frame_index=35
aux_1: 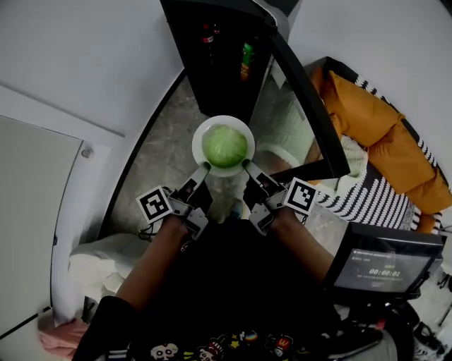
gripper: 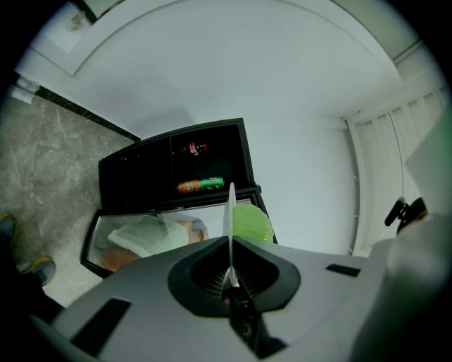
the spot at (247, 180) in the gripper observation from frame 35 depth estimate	0.46 meters
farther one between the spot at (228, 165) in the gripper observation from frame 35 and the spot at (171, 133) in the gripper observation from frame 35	The spot at (228, 165) in the gripper observation from frame 35
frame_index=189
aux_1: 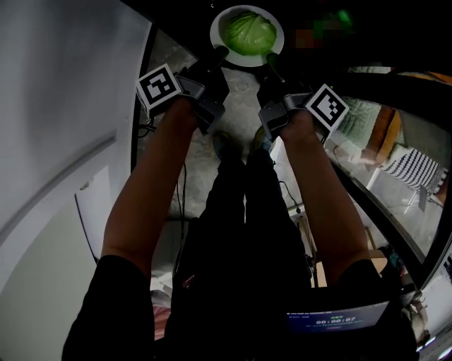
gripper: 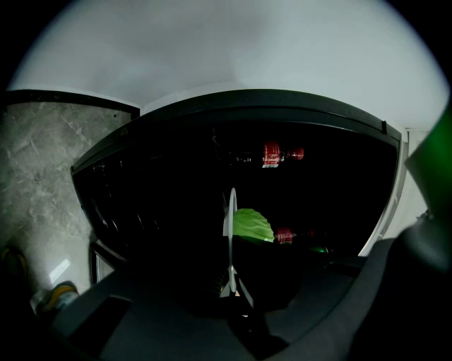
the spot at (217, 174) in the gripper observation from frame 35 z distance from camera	0.61 meters
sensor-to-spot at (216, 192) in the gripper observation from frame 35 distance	0.43 meters
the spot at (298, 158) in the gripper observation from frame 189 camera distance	0.18 meters
